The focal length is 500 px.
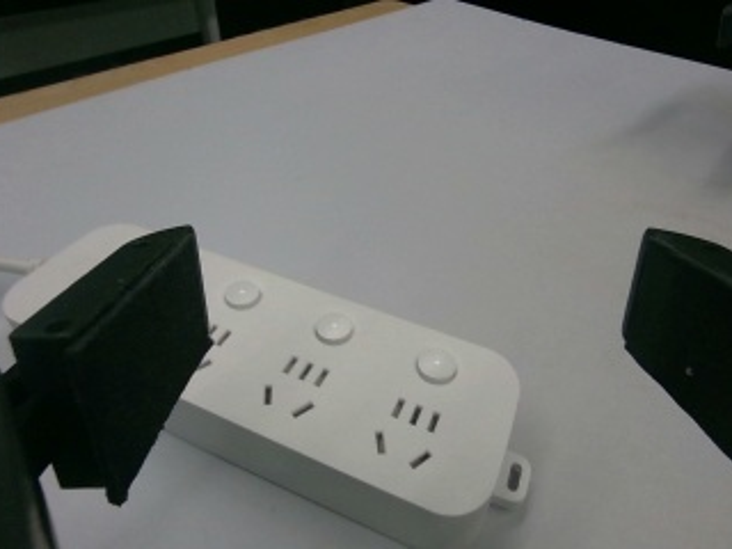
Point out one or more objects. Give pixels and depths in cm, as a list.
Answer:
- strip (316,378): 18.1 cm

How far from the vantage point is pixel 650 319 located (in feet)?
0.29

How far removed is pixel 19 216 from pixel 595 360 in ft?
1.07

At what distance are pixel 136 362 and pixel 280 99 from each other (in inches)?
15.37

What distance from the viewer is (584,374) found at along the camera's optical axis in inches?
8.63

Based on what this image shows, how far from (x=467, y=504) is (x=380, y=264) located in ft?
0.48

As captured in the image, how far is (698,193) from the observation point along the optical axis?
334 mm

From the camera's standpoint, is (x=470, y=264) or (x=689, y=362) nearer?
(x=689, y=362)

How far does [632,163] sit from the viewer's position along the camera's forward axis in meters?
0.36

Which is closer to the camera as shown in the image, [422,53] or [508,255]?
[508,255]

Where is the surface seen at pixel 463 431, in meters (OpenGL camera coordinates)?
(0.033, -0.053, -0.166)

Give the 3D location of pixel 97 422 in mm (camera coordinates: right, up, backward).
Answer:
(-36, -20, -67)

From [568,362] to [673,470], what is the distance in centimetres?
5.8

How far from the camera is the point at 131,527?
168mm

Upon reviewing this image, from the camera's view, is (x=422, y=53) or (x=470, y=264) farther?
(x=422, y=53)

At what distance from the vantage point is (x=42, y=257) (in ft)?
0.89

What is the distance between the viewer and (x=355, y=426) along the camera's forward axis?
16.7 cm

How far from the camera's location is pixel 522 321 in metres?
0.24
